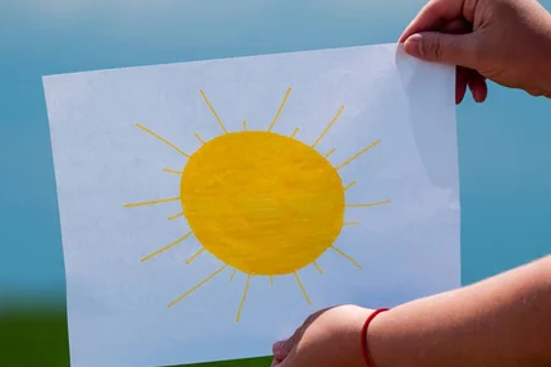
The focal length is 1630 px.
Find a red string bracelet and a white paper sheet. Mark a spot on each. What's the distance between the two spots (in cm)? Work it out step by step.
Red string bracelet: at (370, 359), depth ≈ 110.5 cm
White paper sheet: at (247, 198), depth ≈ 119.4 cm
Gap across the image ≈ 13.7 cm
Depth gap = 119.4 − 110.5 = 8.9 cm
Total distance = √(gap across the image² + depth gap²) = √(13.7² + 8.9²) = 16.3 cm
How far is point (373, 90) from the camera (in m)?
1.200
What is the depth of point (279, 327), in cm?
120.1
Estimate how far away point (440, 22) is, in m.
1.199
